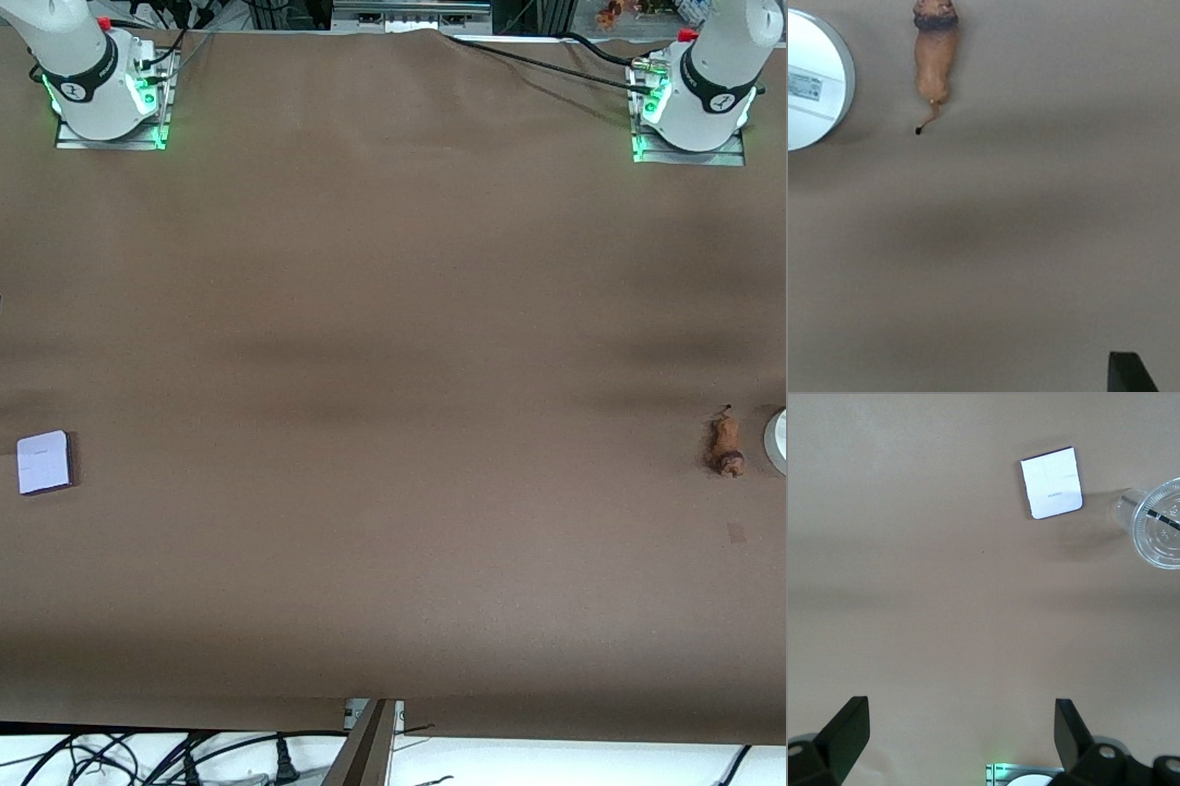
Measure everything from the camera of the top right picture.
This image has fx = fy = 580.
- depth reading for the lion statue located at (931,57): 438 mm.
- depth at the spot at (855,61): 490 mm.
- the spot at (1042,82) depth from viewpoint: 498 mm.
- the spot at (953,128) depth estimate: 510 mm.
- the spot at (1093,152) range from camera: 518 mm.
